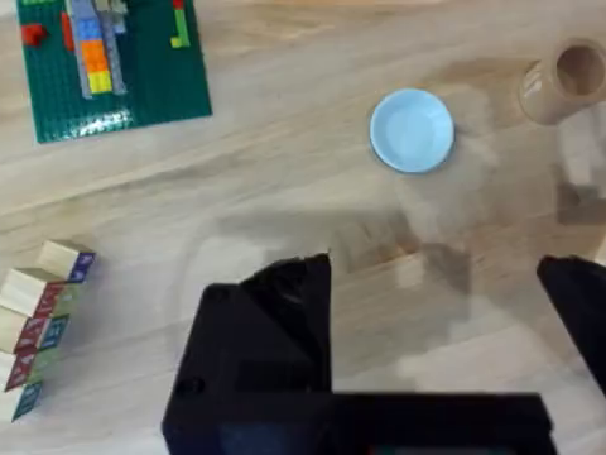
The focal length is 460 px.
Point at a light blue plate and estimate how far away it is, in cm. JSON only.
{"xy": [412, 119], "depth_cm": 44.1}
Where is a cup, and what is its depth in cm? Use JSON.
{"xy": [568, 81], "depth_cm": 42.8}
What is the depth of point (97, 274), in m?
0.422
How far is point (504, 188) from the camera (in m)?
0.446
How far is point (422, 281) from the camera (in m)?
0.436
